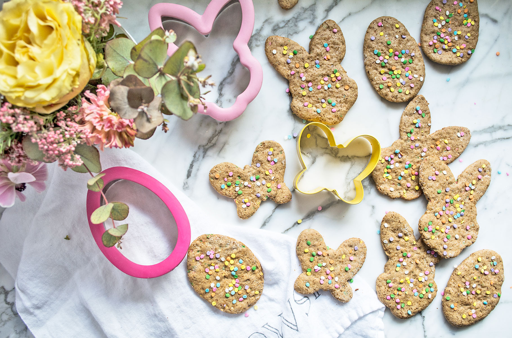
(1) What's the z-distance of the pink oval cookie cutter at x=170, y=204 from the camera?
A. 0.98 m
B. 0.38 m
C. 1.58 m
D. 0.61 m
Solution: B. 0.38 m
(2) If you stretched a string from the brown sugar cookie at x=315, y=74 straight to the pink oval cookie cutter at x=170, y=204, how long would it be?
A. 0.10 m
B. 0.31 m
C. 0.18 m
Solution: C. 0.18 m
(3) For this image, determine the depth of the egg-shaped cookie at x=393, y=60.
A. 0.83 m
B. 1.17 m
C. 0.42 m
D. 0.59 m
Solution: C. 0.42 m
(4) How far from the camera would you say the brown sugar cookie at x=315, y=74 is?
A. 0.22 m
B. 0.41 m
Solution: B. 0.41 m
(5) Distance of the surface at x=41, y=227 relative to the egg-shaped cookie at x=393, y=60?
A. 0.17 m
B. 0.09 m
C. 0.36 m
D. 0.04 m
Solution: C. 0.36 m
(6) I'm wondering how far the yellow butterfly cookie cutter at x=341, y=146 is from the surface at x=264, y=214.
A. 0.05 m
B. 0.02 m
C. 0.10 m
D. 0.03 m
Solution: C. 0.10 m
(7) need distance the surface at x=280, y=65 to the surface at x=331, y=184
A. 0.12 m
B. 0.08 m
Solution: A. 0.12 m
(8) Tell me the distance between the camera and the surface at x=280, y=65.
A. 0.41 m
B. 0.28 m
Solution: A. 0.41 m
